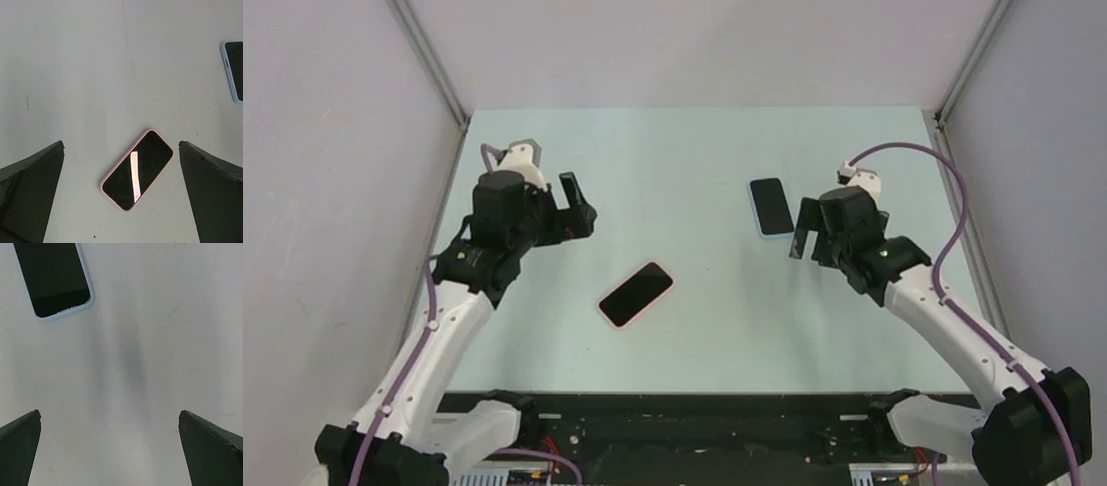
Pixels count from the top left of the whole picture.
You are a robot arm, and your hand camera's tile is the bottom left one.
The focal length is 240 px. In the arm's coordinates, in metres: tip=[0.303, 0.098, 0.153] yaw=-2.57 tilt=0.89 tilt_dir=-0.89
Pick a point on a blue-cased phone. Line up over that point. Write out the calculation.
Blue-cased phone: at (53, 274)
Where the gripper would land: (126, 402)
Offset right in the image ≈ -0.083 m
Offset up in the image ≈ 0.148 m
Image right, in the arm's axes = (cos(yaw), sin(yaw)) = (cos(-2.57), sin(-2.57)) = (-0.841, -0.541)
Image up, in the arm's axes = (-sin(yaw), cos(yaw)) = (0.541, -0.841)
Move = offset right × image right + offset up × image up = -0.083 × (-0.841, -0.541) + 0.148 × (0.541, -0.841) = (0.150, -0.080) m
Goal = tip + move = (0.303, 0.098) + (0.150, -0.080) = (0.453, 0.018) m
Distance to move = √(0.150² + (-0.080)²) = 0.170 m
Lined up already (within 0.02 m)? 0.170 ≥ 0.02, so no
